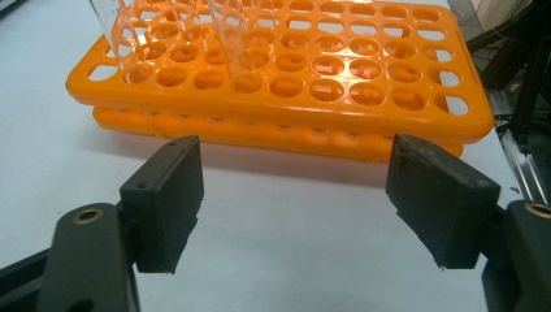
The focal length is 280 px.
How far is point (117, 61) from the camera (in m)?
0.17
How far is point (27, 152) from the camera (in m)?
0.20
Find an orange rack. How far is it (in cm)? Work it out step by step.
Location: (361, 65)
Edges: (73, 70), (480, 85)
Span in pixels = √((480 − 73)² + (85 − 70)²) = 407 px
Physical span ≈ 24.0 cm
Depth = focal length × physical span / span in pixels = 280 × 24.0 / 407 = 16.5 cm
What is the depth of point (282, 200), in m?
0.17
